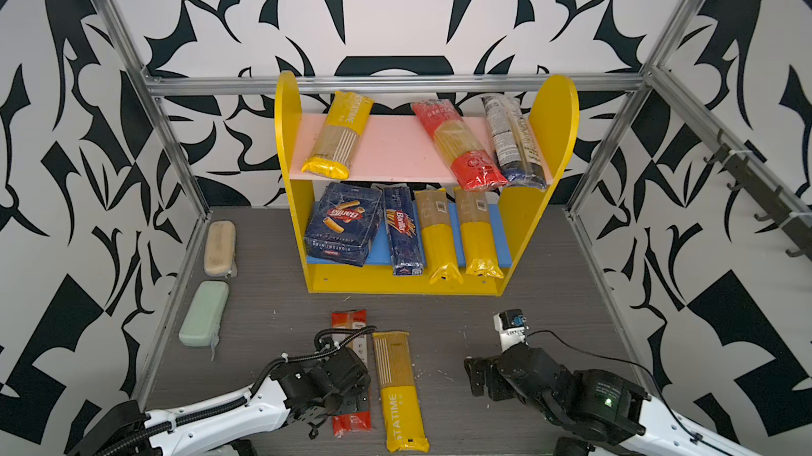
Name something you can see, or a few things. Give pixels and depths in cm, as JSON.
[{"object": "blue Barilla spaghetti bag", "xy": [406, 242], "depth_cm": 91.0}, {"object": "yellow spaghetti bag with barcode", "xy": [479, 235], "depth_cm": 93.9}, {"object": "blue Barilla pasta box", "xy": [341, 223], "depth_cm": 91.7}, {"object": "plain yellow spaghetti bag", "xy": [439, 232], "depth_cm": 94.9}, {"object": "beige zipper case", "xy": [221, 253], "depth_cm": 107.3}, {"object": "yellow wooden shelf unit", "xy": [398, 223], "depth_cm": 94.5}]
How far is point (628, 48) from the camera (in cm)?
90.2
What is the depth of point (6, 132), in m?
0.602
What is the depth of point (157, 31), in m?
0.870
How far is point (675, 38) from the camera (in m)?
0.860
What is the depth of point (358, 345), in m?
0.909
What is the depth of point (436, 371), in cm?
90.0
